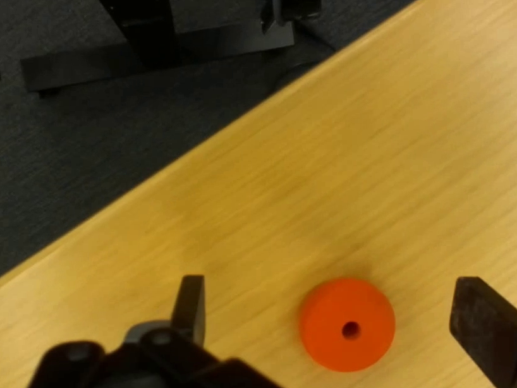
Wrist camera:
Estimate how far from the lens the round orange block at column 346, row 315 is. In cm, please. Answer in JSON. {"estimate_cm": 17.9}
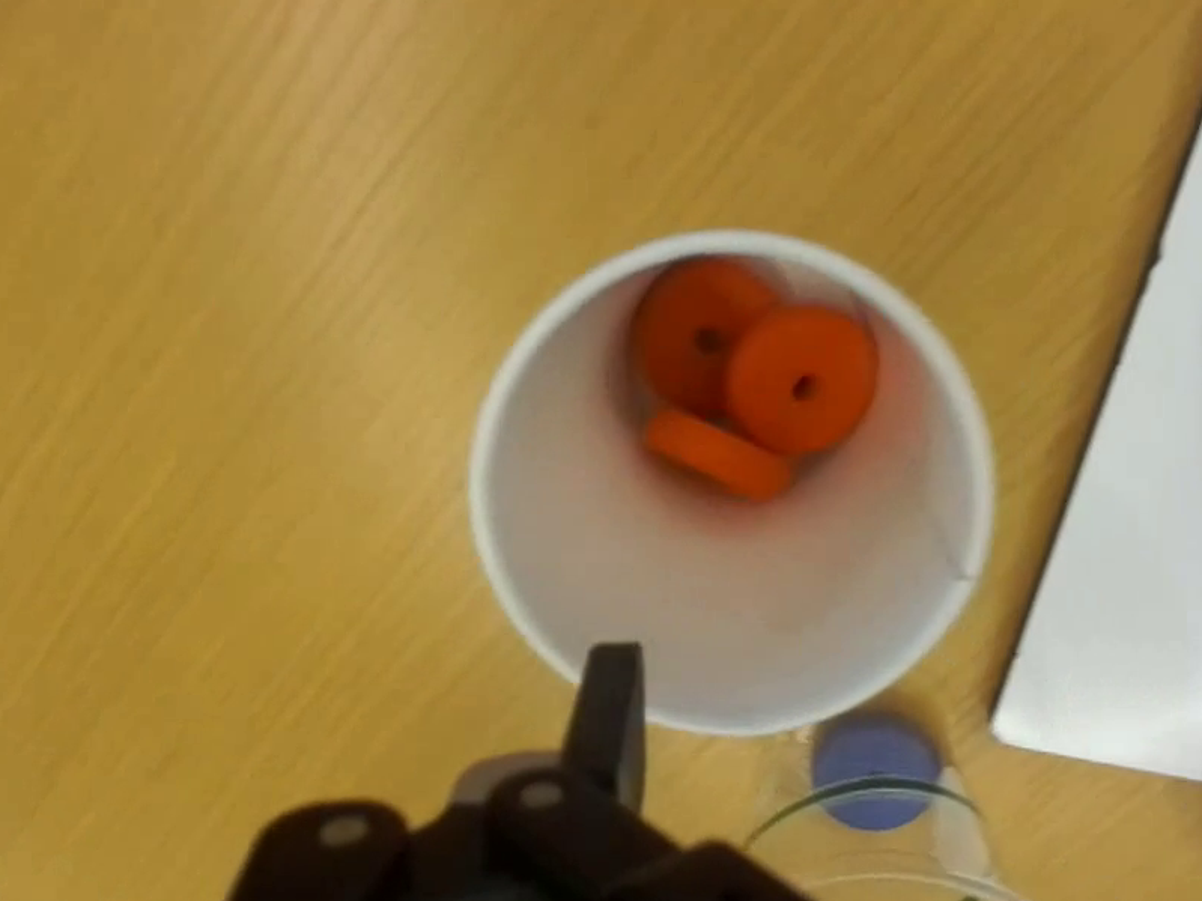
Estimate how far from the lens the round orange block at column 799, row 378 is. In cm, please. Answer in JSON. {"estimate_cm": 26.1}
